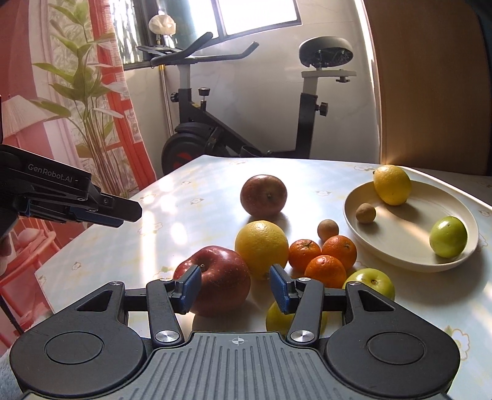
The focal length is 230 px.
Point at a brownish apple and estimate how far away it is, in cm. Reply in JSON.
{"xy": [263, 195], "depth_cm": 30.1}
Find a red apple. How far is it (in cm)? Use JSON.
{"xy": [220, 282], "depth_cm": 17.0}
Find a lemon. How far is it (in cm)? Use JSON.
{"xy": [392, 185], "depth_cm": 25.3}
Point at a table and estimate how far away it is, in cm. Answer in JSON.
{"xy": [191, 197], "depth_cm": 44.1}
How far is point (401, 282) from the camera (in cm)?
17.6
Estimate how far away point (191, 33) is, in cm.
113.0
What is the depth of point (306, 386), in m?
0.039
